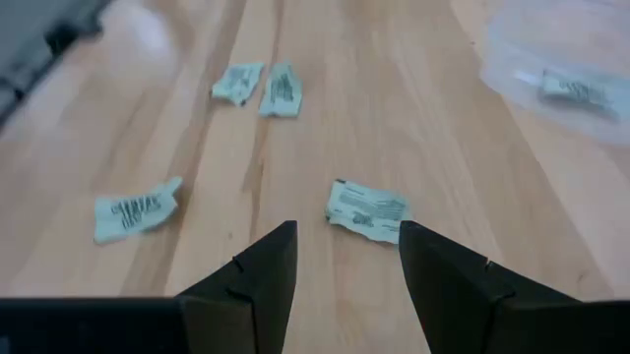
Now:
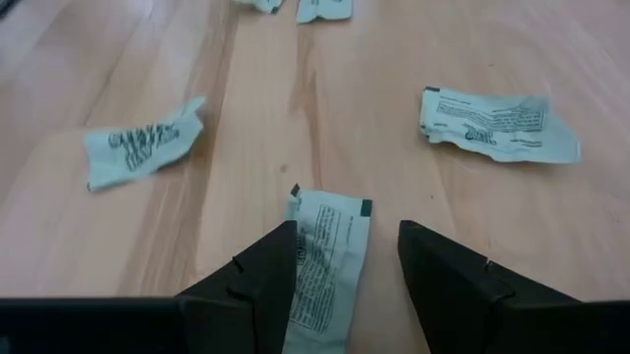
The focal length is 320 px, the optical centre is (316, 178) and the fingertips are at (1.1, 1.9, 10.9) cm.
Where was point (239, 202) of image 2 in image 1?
[197, 259]
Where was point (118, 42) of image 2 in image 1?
[121, 124]
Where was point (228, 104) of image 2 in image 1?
[199, 182]
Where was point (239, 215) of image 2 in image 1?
[196, 269]
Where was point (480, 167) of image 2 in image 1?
[359, 244]
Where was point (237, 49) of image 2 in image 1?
[211, 136]
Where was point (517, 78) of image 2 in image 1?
[399, 176]
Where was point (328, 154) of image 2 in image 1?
[262, 227]
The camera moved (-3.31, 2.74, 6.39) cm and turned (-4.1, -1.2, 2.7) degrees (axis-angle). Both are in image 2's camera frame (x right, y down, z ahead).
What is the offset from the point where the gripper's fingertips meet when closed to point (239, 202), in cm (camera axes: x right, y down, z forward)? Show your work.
In image 1: (197, 259)
Lens distortion: small
With the camera's turn undone = (197, 259) rotated by (4.1, 1.2, -2.7) degrees = (210, 240)
Disparity in y = 240 − 202 = 38 px
Pixels from centre = 240 − 178 = 62 px
Depth = (focal length × move down − pixels from centre × move ahead) / disparity = (320 × 2.74 − 62 × 6.39) / 38 = (876.8 − 396.18) / 38 = 480.62 / 38 = 12.6 cm
Right of the camera = (x − centre x) × depth / focal length = (239 − 316) × 12.6 / 320 = -3.0 cm
Down from the camera = (y − centre y) × depth / focal length = (202 − 178) × 12.6 / 320 = 0.9 cm
From the fingertips = (right, down, depth) − fingertips = (-3.0, 0.9, 12.6) − (1.1, 1.9, 10.9) = (-4.1, -1.0, 1.7) cm
Would closing now pinch that exact spot? no
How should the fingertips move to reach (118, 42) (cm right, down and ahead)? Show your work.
In image 1: (121, 124)
Lens distortion: small
With the camera's turn undone = (121, 124) rotated by (4.1, 1.2, -2.7) degrees = (125, 110)
Disparity in y = 110 − 42 = 68 px
Pixels from centre = 110 − 178 = -68 px
Depth = (focal length × move down − pixels from centre × move ahead) / disparity = (320 × 2.74 − (-68) × 6.39) / 68 = (876.8 − (-434.52)) / 68 = 1311.32 / 68 = 19.3 cm
Right of the camera ≈ -12.1 cm
Down from the camera ≈ -8.3 cm
From the fingertips = (right, down, depth) − fingertips = (-12.1, -8.3, 19.3) − (1.1, 1.9, 10.9) = (-13.2, -10.2, 8.4) cm
Would closing now pinch that exact spot? no
